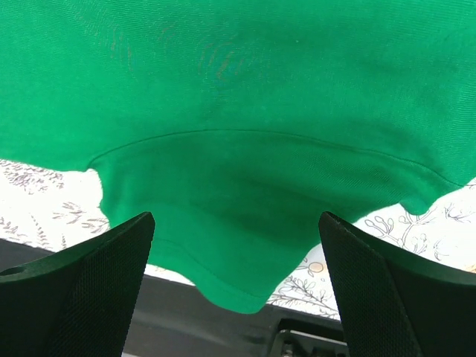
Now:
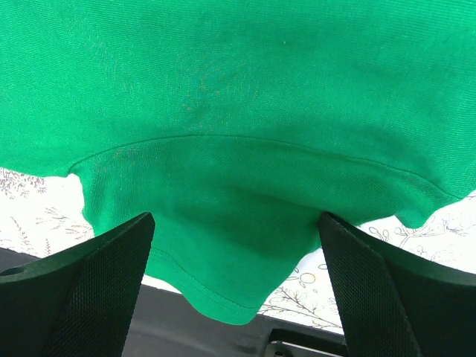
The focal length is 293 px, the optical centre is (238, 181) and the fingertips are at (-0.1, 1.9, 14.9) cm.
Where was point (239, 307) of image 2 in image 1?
[250, 296]
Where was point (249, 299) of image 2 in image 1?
[259, 288]
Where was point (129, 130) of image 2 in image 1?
[147, 126]
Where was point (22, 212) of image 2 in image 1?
[40, 207]
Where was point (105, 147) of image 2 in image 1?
[124, 142]
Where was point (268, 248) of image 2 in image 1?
[279, 238]
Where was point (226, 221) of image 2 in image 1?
[239, 212]
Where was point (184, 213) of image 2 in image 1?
[198, 206]
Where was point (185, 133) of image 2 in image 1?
[201, 128]
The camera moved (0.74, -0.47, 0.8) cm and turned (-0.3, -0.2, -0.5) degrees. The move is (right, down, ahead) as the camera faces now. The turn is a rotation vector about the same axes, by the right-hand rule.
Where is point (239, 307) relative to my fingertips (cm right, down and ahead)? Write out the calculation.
Same point in image 1: (250, 296)
Lens distortion: small
Without the rotation = (250, 296) rotated by (0.3, 0.2, 0.5) degrees = (250, 294)
Disparity in y = 294 − 307 = -13 px
Pixels from centre = 294 − 181 = 113 px
Depth = (focal length × move down − pixels from centre × move ahead) ÷ disparity = (293 × (-0.47) − 113 × 0.8) ÷ (-13) = (-137.71 − 90.4) ÷ (-13) = -228.11 ÷ (-13) = 17.5 cm
Right of the camera = (x − centre x) × depth ÷ focal length = (239 − 238) × 17.5 ÷ 293 = 0.1 cm
Down from the camera = (y − centre y) × depth ÷ focal length = (307 − 181) × 17.5 ÷ 293 = 7.5 cm
From the fingertips = (right, down, depth) − fingertips = (0.1, 7.5, 17.5) − (-0.1, 1.9, 14.9) = (0.2, 5.6, 2.6) cm
Would closing now pinch that exact spot? no
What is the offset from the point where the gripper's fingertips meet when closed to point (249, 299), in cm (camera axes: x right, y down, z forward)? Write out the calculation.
Same point in image 1: (259, 288)
Lens distortion: small, but the point shifts too little to triangulate reliably
Depth by eye ≈ 17.6 cm
Right of the camera = (x − centre x) × depth ÷ focal length = (249 − 238) × 17.6 ÷ 293 = 0.7 cm
Down from the camera = (y − centre y) × depth ÷ focal length = (299 − 181) × 17.6 ÷ 293 = 7.1 cm
From the fingertips = (right, down, depth) − fingertips = (0.7, 7.1, 17.6) − (-0.1, 1.9, 14.9) = (0.8, 5.2, 2.7) cm
Would closing now pinch that exact spot? no
